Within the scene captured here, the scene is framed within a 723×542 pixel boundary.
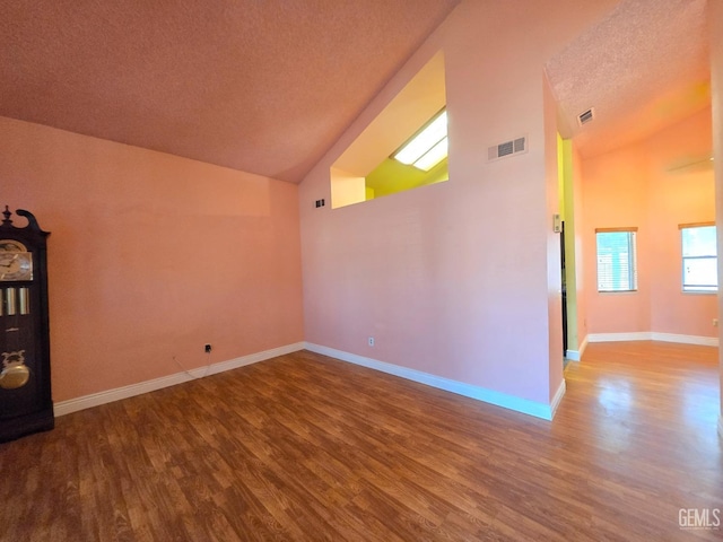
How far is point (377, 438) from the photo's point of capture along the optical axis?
6.94 feet

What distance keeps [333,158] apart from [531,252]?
2.98m

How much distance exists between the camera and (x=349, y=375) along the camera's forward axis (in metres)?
3.43

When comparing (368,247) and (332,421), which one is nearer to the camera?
(332,421)

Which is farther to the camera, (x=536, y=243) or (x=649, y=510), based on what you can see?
(x=536, y=243)

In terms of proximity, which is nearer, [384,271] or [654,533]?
[654,533]

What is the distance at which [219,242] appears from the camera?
12.2ft

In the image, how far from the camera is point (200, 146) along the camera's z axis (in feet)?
10.8

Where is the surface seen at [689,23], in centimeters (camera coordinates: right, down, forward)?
(273, -206, 221)

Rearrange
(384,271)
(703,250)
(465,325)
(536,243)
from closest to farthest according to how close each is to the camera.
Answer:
(536,243) → (465,325) → (384,271) → (703,250)

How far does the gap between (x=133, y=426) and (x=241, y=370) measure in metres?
1.34

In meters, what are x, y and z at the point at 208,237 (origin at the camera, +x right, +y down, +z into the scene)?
(-2.07, -0.45, 3.60)

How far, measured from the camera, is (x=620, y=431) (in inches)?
82.8

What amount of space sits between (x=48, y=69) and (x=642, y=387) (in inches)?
245

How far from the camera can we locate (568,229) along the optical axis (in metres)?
3.66

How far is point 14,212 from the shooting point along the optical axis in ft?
7.97

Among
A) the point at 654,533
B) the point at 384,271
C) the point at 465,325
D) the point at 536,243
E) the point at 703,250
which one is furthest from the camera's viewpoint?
the point at 703,250

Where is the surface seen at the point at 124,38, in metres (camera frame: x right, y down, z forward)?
(-1.85, -1.81, 2.07)

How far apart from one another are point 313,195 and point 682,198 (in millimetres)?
5872

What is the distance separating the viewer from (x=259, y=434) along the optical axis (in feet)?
7.32

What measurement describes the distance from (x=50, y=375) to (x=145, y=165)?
7.59 ft

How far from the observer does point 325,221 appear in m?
4.22

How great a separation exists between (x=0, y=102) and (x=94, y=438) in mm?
2968
